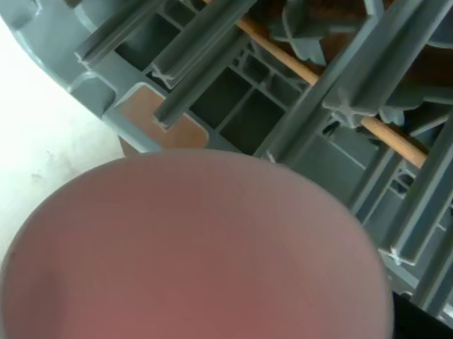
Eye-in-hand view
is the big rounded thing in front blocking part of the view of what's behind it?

Yes, it covers part of what's behind it.

Figure out whether the wooden chopstick @ (383, 133) lies left or right of the hand.

right

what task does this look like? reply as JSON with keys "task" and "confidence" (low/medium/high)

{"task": "handling a pink rounded object at a grey slotted rack, maybe loading or unloading it", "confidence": "low"}

How far must you still advance to be level with the wooden chopstick @ (383, 133) (millimetres)? Just the number.

100

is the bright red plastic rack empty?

The rack is grey, not red, and a wooden stick is in it.

